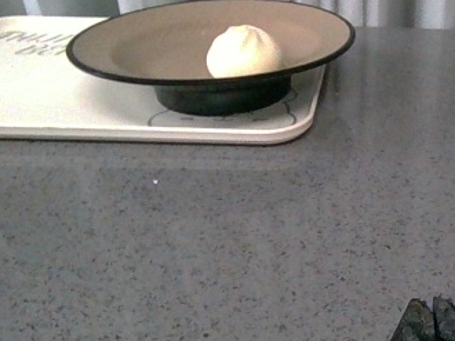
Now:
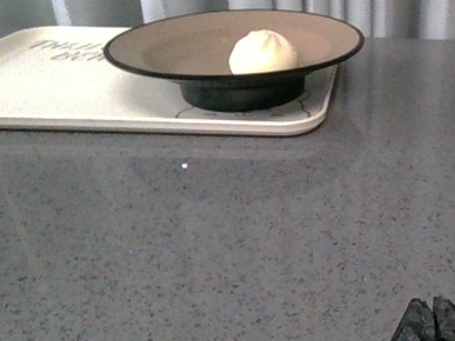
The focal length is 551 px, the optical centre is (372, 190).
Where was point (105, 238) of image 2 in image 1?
[60, 273]
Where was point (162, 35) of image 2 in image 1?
[134, 29]
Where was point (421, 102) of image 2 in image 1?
[417, 103]
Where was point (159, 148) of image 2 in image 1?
[128, 160]
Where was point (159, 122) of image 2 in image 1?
[127, 130]
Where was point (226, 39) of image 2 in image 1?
[206, 32]
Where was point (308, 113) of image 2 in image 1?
[293, 118]
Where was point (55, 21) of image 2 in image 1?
[24, 8]
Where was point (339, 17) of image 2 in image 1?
[329, 5]
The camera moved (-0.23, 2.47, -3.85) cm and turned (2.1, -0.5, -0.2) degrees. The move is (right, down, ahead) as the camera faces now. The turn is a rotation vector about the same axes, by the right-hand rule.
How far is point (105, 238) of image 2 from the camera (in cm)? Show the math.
In image 1: (60, 273)
Lens distortion: small
With the camera's turn undone = (60, 273) rotated by (-2.1, 0.5, 0.2) degrees = (64, 292)
Parallax in y = 292 - 238 = 54 px
Pixels from centre = 292 - 190 = 102 px
Depth = (focal length · move down - pixels from centre · move ahead) / parallax = (551 · 2.47 - 102 · (-3.85)) / 54 = (1360.97 - (-392.7)) / 54 = 1753.67 / 54 = 32.5 cm
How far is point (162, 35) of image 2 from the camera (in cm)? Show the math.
In image 1: (134, 29)
Lens distortion: small
With the camera's turn undone = (134, 29) rotated by (-2.1, 0.5, 0.2) degrees = (143, 50)
Parallax in x = 143 - 162 = -19 px
Pixels from centre = 143 - 372 = -229 px
Depth = (focal length · move right - pixels from centre · move ahead) / parallax = (551 · (-0.23) - (-229) · (-3.85)) / (-19) = (-126.73 - 881.65) / (-19) = -1008.38 / (-19) = 53.1 cm
